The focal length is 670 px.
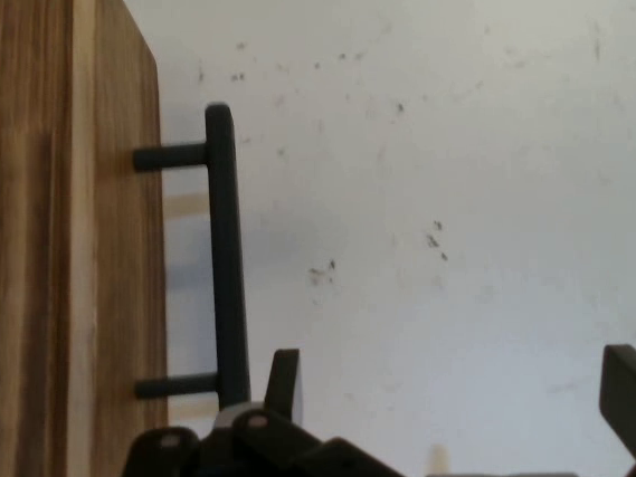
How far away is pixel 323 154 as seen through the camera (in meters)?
0.443

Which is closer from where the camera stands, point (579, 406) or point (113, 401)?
point (113, 401)

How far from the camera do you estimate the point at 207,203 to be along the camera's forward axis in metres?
0.441

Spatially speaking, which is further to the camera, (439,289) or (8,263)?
(439,289)

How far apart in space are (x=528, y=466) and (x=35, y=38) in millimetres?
333

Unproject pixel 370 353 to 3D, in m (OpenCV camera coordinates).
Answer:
(0.031, 0.068, 0.398)

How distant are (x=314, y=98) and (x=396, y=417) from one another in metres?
0.215

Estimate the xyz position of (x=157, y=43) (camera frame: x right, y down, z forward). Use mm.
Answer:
(-114, -139, 487)

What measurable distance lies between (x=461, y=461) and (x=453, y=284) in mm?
101

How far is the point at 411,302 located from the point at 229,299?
0.118m

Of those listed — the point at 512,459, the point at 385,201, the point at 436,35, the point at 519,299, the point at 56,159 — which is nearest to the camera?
the point at 56,159

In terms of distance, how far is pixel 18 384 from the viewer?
10.62 inches

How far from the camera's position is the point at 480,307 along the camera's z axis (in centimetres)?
39.9

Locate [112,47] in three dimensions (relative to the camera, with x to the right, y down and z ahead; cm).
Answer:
(-11.0, -10.3, 36.8)

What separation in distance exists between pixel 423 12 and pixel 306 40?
8.2cm

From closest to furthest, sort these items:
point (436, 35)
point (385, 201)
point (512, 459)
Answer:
point (512, 459), point (385, 201), point (436, 35)

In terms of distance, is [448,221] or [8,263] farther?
[448,221]

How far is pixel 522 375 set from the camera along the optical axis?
38.4 centimetres

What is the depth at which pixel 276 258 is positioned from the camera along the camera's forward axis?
0.423 m

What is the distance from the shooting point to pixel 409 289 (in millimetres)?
407

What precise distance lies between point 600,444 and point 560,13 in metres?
0.279

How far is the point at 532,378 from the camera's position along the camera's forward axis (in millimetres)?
383

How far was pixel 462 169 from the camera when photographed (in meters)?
0.429
